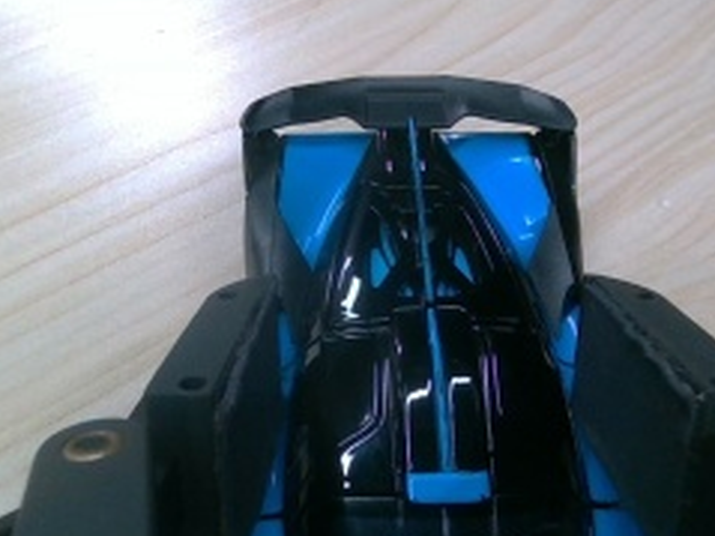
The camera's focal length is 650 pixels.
Need depth of the car located at (423, 378) from the camera.
a) 5.8 cm
b) 8.1 cm
b) 8.1 cm
How far does the spot at (659, 342) lie from the point of view of this shot?
a) 4.2 cm
b) 7.6 cm
c) 2.3 cm
b) 7.6 cm
The spot at (551, 115) further away than the spot at (1, 4)?
a) Yes
b) No
b) No
Depth of the spot at (513, 52) from the viewer?
a) 7.4 cm
b) 4.5 cm
c) 20.1 cm
d) 12.2 cm
c) 20.1 cm
Who's farther from the camera here, the spot at (195, 25) or the spot at (186, 211)?
a) the spot at (186, 211)
b) the spot at (195, 25)
b) the spot at (195, 25)
At what distance from the camera does the spot at (82, 303) appear?
a) 9.9 cm
b) 21.4 cm
c) 6.7 cm
d) 14.5 cm
d) 14.5 cm
For the log: distance between the car located at (423, 378) and the spot at (513, 52)?
a) 2.6 cm
b) 4.7 cm
c) 14.9 cm
d) 8.4 cm
c) 14.9 cm
